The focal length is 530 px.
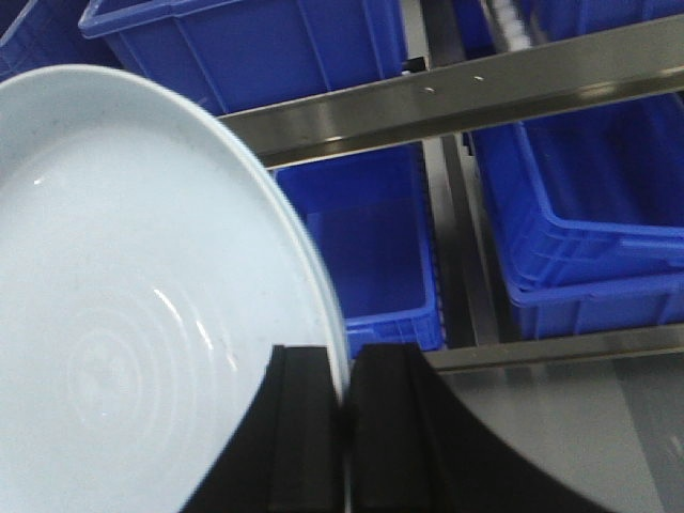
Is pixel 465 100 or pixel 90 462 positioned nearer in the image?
pixel 90 462

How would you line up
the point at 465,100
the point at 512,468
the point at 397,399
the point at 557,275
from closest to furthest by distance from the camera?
the point at 512,468 → the point at 397,399 → the point at 465,100 → the point at 557,275

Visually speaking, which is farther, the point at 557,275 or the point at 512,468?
the point at 557,275

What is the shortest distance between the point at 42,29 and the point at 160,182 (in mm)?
659

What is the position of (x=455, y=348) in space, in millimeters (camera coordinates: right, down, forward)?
(230, 221, 1067)

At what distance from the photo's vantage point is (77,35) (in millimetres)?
731

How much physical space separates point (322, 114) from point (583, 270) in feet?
1.582

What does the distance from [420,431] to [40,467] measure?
0.462 ft

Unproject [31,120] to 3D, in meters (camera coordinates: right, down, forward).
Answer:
(-0.096, -0.037, 0.165)

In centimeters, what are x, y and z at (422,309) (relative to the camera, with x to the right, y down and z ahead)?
(13.4, 11.6, 87.7)

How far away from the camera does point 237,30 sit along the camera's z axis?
0.584 metres

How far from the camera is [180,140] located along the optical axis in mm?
149

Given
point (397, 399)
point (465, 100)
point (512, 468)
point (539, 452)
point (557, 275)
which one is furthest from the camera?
point (539, 452)

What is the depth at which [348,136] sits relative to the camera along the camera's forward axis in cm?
64.8

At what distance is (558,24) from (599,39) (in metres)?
0.044

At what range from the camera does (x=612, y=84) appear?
1.898 ft

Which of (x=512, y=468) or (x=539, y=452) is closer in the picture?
(x=512, y=468)

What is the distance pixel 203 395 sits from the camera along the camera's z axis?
153 mm

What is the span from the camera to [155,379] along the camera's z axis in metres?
0.159

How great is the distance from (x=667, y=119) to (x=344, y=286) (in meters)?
0.707

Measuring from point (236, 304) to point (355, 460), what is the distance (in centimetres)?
7.4

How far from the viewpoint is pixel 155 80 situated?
0.645 metres

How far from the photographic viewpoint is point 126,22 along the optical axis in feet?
1.930
